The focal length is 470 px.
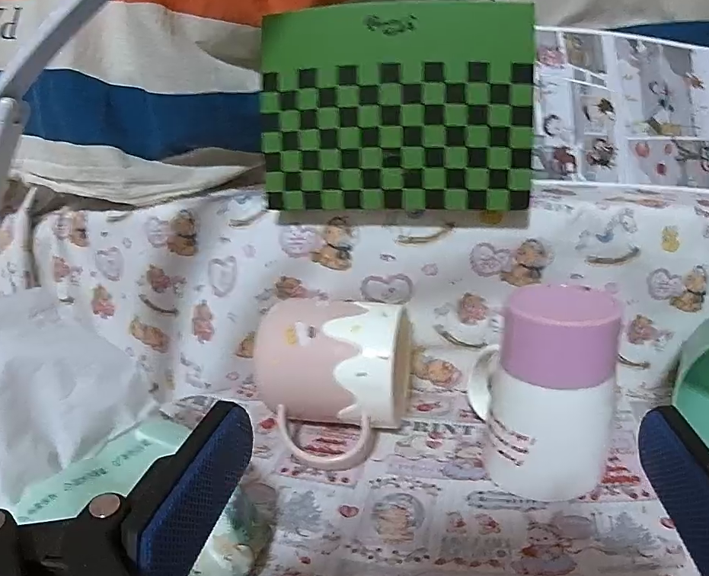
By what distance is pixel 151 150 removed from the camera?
0.37 m

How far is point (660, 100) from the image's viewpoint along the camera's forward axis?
0.34m

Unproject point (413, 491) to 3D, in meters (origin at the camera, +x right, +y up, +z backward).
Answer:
(0.030, -0.114, -0.244)

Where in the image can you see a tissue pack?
(40, 419)

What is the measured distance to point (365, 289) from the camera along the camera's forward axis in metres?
0.33

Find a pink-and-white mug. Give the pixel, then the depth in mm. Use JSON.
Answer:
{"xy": [333, 368], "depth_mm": 272}

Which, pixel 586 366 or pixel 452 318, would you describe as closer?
pixel 586 366

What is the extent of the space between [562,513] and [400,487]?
3.60 inches

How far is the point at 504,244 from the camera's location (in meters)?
0.29

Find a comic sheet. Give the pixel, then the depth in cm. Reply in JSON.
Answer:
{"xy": [630, 105], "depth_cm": 34.1}

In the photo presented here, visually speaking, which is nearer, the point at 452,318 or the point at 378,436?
the point at 378,436

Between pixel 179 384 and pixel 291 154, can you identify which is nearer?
pixel 291 154

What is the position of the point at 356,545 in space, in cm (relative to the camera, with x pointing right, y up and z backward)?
(-0.4, -12.7, -20.9)

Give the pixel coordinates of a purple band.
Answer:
(561, 347)

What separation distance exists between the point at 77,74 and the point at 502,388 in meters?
0.41

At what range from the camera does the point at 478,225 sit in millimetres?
295

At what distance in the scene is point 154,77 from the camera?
0.33 m

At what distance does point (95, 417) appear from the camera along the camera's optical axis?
0.18m

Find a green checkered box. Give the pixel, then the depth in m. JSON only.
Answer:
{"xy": [398, 110], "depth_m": 0.265}

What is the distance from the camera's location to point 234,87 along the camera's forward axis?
35.1 centimetres

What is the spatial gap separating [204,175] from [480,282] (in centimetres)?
24.3
